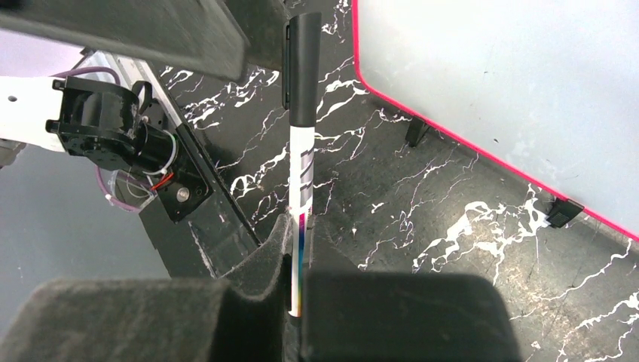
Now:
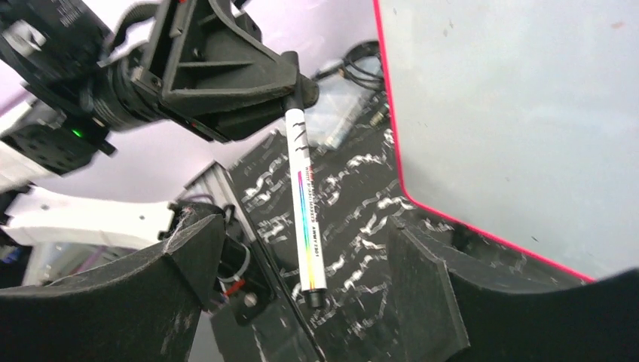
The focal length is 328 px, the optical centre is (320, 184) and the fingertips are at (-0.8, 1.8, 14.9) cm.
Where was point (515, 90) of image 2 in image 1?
out of view
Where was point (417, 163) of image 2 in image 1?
[374, 35]
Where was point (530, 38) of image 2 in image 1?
out of view
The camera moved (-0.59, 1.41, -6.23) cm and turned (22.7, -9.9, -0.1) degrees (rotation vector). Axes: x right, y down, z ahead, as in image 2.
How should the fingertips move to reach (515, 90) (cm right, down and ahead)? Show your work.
Same point in image 1: out of view, so can't triangulate
Estimated depth ≈ 25.4 cm
Right of the camera ≈ 15.4 cm
Down from the camera ≈ -7.4 cm
Offset = (right, down, depth) - fingertips = (15.4, -7.4, 25.4) - (-0.8, 1.8, 14.9) = (16.2, -9.2, 10.5) cm
Would closing now pinch that exact spot? no
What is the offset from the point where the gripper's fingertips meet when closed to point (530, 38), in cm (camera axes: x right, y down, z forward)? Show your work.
Same point in image 1: out of view, so can't triangulate
Estimated depth ≈ 22.6 cm
Right of the camera ≈ 14.7 cm
Down from the camera ≈ -10.2 cm
Offset = (right, down, depth) - fingertips = (14.7, -10.2, 22.6) - (-0.8, 1.8, 14.9) = (15.5, -12.0, 7.7) cm
Would closing now pinch that exact spot? no
